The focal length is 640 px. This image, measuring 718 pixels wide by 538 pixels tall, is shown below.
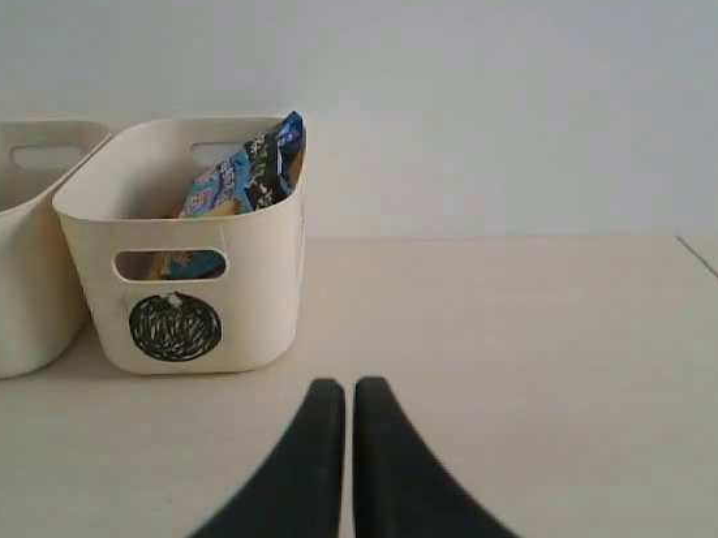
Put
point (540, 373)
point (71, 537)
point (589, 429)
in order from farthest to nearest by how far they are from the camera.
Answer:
1. point (540, 373)
2. point (589, 429)
3. point (71, 537)

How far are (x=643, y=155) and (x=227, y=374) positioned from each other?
47.3 centimetres

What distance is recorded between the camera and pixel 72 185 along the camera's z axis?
19.58 inches

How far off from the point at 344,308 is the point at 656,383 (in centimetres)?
26.6

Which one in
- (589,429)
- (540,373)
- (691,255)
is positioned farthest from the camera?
(691,255)

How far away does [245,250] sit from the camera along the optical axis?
0.450 metres

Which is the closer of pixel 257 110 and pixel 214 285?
pixel 214 285

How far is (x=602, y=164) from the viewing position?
67.4 centimetres

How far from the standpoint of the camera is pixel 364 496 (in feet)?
0.283

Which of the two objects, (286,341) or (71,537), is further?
(286,341)

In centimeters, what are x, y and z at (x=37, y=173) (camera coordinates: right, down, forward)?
(-33.1, -9.8, 66.3)

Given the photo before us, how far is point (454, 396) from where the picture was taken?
489 millimetres

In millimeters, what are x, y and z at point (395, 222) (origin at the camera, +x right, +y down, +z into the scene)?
(40, -52, 707)

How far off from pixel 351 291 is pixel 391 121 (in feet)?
0.580

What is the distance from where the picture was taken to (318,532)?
2.76 inches

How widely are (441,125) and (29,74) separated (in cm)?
40.4

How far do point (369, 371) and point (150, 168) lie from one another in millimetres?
304

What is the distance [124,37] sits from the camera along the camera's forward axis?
0.600 meters

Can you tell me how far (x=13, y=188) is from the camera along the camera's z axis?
663mm

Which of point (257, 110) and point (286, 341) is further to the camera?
point (257, 110)

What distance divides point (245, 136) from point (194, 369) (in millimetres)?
258

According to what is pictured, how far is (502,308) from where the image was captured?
59.4 cm

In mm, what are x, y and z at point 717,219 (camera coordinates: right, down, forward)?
(392, -55, 709)
